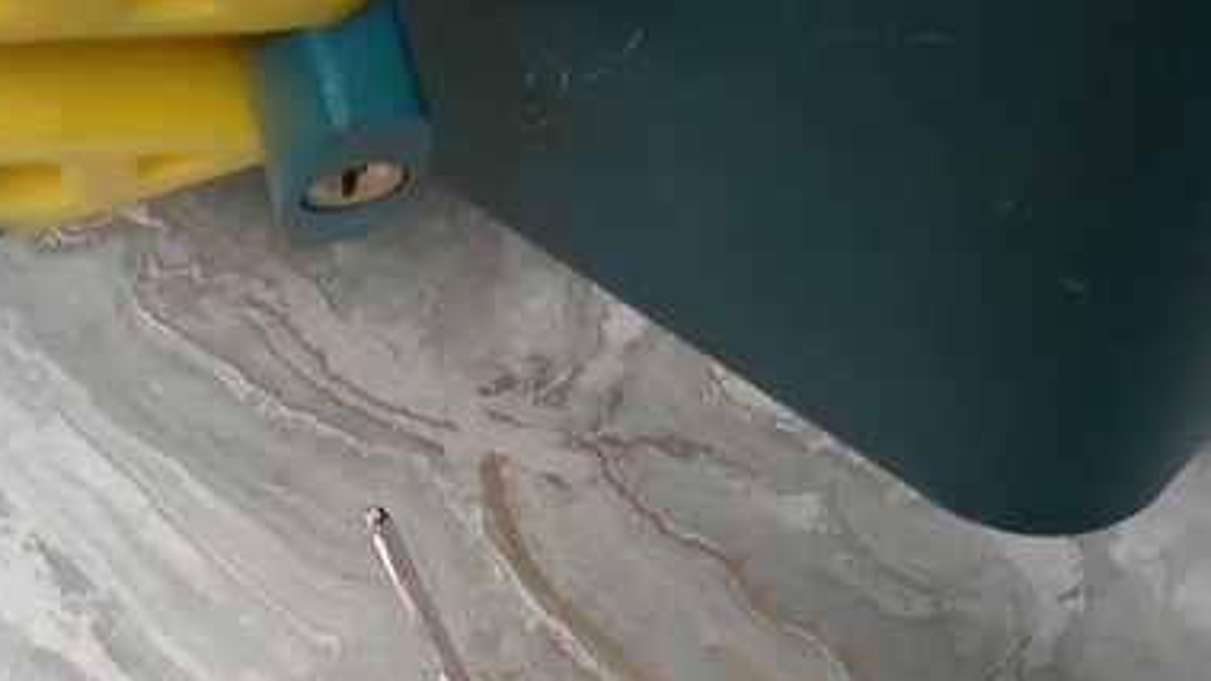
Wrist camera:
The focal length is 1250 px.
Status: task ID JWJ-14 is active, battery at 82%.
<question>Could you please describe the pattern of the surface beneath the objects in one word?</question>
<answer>Marbled</answer>
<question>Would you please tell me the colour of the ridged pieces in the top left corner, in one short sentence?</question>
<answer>The ridged pieces are yellow.</answer>
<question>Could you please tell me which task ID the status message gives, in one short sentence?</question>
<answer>The task ID is JWJ-14.</answer>
<question>which is deeper the item at pixel (452,657) or the item at pixel (937,23)</question>
<answer>the item at pixel (452,657)</answer>
<question>How much is the width of the padlock at pixel (337,110)? (Unit: cm)</question>
<answer>approximately 1.2 cm</answer>
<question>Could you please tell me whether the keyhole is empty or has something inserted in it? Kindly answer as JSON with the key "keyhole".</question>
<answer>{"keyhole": "empty"}</answer>
